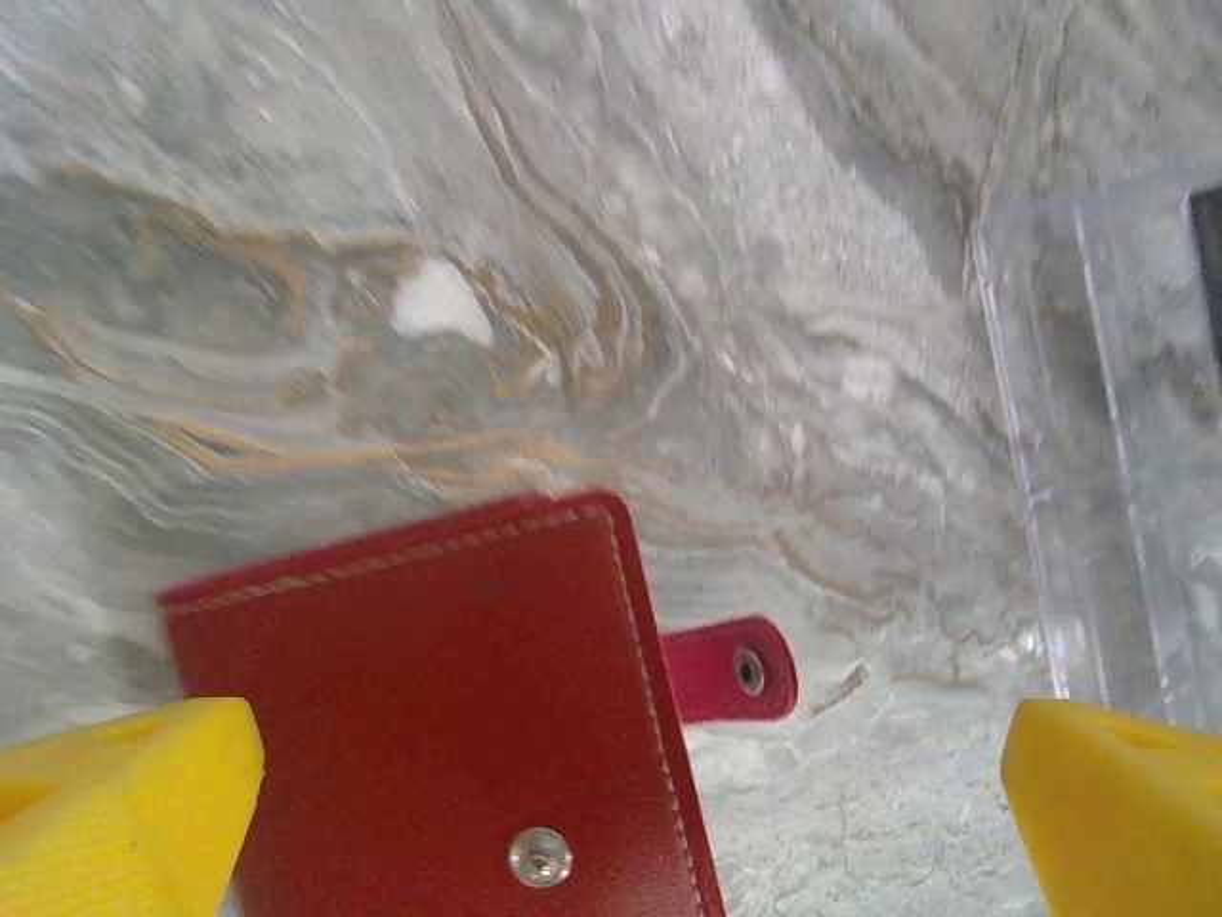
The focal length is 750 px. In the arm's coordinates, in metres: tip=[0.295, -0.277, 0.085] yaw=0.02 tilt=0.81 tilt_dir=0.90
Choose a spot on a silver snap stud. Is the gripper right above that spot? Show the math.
Silver snap stud: pixel (541, 858)
Going straight down, the gripper lands at: (548, 714)
Error right in the picture ≈ 0.002 m
Error up in the picture ≈ -0.022 m
Picture right, in the arm's axes = (cos(yaw), sin(yaw)) = (cos(0.02), sin(0.02)) = (1.000, 0.020)
Picture up, in the arm's axes = (-sin(yaw), cos(yaw)) = (-0.020, 1.000)
Move = error right × picture right + error up × picture up = 0.002 × (1.000, 0.020) + (-0.022) × (-0.020, 1.000) = (0.002, -0.022) m
Target = tip + move = (0.295, -0.277) + (0.002, -0.022) = (0.297, -0.299) m
Length of the move = √(0.002² + (-0.022)²) = 0.022 m
Lined up (within 0.02 m)? 0.022 ≥ 0.02, so no
